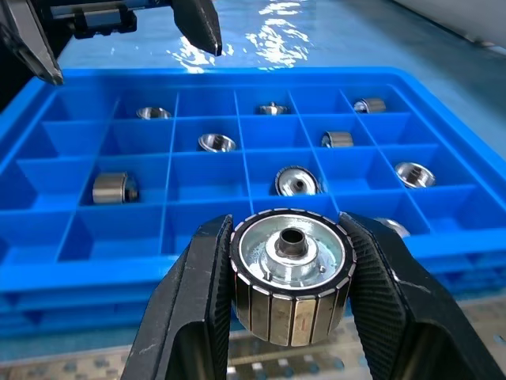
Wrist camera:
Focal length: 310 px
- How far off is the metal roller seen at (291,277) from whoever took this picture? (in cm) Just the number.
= 7.4
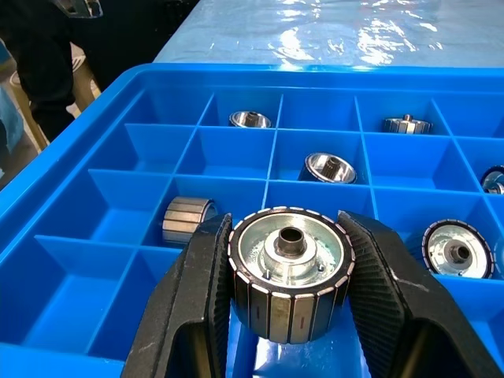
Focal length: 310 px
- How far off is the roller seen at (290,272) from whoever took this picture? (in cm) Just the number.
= 7.4
